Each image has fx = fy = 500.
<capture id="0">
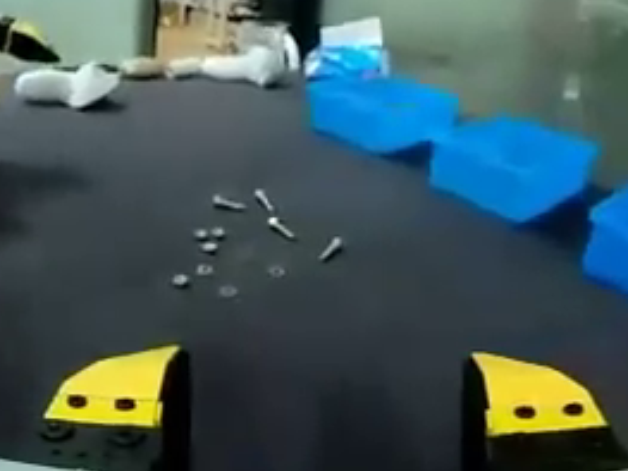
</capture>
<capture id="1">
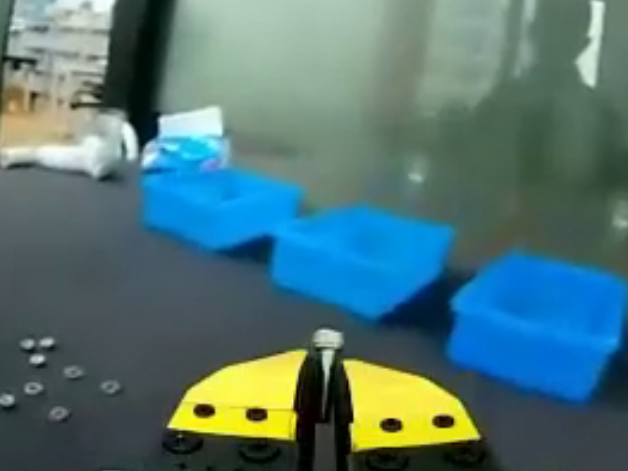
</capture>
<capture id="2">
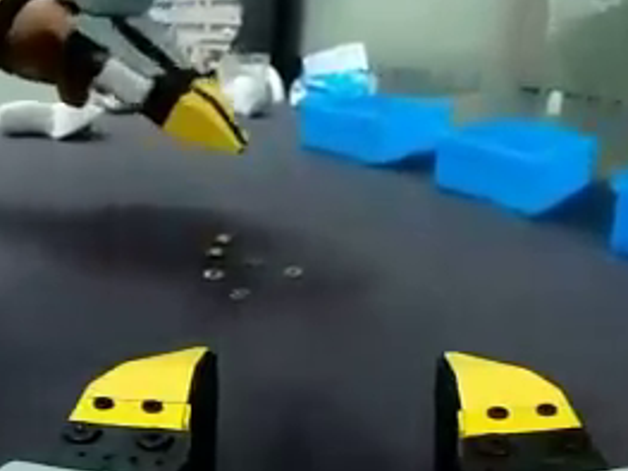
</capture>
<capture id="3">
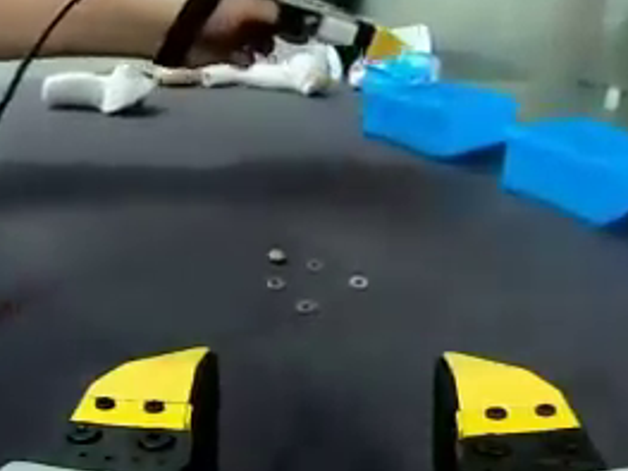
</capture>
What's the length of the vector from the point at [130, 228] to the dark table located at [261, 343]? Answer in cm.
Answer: About 12.7 cm.
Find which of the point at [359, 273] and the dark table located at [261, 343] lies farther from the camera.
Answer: The point at [359, 273].
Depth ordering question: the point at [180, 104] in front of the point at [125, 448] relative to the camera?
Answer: No.
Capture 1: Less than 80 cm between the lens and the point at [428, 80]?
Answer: Yes.
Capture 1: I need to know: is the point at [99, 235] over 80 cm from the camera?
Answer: No.
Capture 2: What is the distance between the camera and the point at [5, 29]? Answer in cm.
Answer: About 27.2 cm.
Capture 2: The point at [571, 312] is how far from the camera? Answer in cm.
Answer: About 24.9 cm.
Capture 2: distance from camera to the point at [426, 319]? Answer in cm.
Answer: About 24.7 cm.
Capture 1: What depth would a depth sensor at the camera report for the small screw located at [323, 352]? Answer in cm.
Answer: About 12.5 cm.
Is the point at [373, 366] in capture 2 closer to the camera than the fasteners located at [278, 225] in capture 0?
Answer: Yes.
